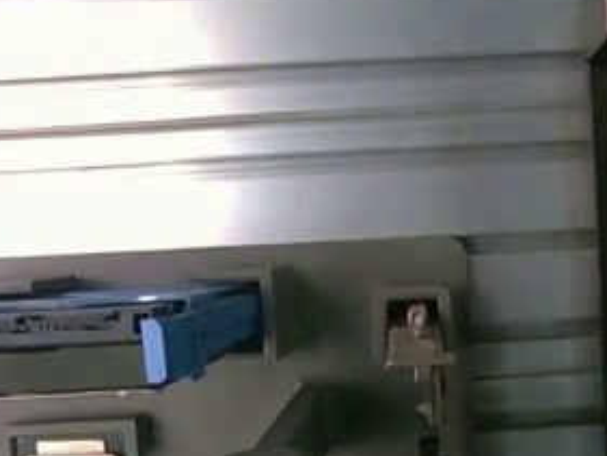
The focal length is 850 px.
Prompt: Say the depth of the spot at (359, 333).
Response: 37.2cm.

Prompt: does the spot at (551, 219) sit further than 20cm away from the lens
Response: Yes.

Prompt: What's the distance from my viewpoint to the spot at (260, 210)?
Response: 38.4cm.

